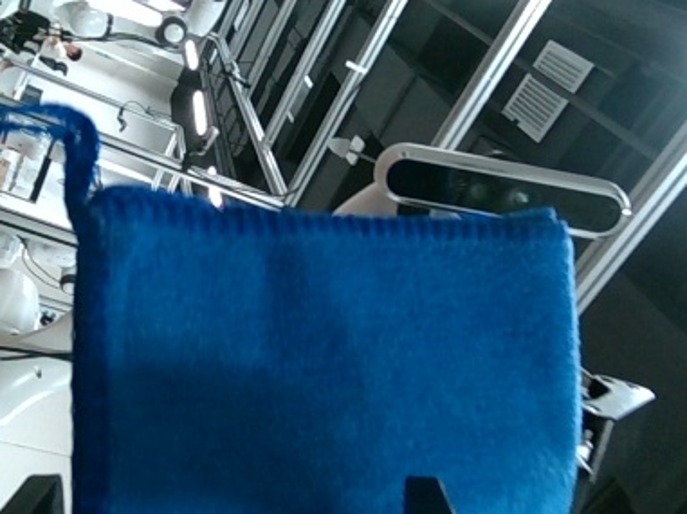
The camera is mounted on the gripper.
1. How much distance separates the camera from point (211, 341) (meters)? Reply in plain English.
Looks like 0.151 m.
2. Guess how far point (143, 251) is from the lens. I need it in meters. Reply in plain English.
About 0.146 m.
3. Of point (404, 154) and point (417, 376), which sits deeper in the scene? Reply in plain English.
Point (404, 154) is further.
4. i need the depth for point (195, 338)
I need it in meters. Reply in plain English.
Maybe 0.150 m.
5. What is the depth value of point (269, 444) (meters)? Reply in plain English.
I'd say 0.156 m.
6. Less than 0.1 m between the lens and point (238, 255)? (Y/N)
N
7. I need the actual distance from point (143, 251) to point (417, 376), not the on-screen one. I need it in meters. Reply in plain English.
About 0.071 m, straight-line.
